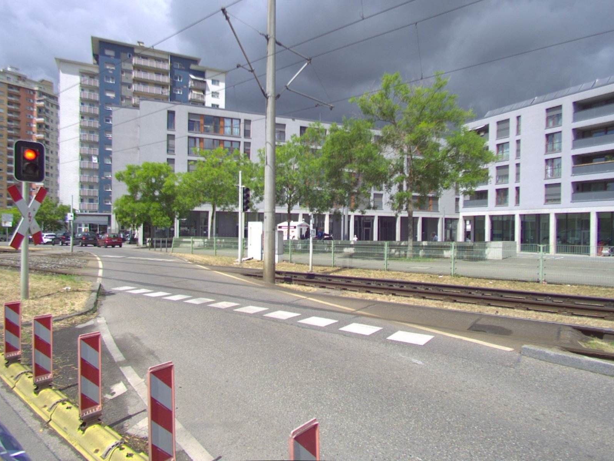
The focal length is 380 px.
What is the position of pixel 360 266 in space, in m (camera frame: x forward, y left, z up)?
(16.70, -2.32, -1.51)

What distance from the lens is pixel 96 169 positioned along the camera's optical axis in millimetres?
77341

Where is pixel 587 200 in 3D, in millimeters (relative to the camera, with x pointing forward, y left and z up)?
(41066, -29047, 2992)

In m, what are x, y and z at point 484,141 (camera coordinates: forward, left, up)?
(16.99, -7.71, 3.74)

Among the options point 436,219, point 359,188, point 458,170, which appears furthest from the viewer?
point 436,219

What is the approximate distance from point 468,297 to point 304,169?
13044 mm

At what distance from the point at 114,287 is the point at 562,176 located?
155ft

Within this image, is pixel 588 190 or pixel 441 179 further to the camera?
pixel 588 190

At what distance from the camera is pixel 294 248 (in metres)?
17.7

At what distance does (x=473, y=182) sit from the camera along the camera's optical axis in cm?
1629

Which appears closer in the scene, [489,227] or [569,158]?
[569,158]

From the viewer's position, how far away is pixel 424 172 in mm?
18441

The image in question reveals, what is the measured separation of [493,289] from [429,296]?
2.87 meters

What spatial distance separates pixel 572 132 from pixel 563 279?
125 ft

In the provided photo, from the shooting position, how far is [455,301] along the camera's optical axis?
9.02m

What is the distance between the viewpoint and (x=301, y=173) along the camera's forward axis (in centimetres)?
2268

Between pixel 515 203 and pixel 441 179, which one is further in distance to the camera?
pixel 515 203

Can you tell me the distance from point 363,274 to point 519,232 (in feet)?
131

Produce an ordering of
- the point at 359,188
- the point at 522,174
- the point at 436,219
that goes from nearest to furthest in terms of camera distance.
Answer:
the point at 359,188 → the point at 522,174 → the point at 436,219

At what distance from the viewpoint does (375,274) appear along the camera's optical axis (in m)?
14.6

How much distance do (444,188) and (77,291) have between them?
17.8 meters

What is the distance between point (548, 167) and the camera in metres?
44.7

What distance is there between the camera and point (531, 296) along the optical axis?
957 centimetres
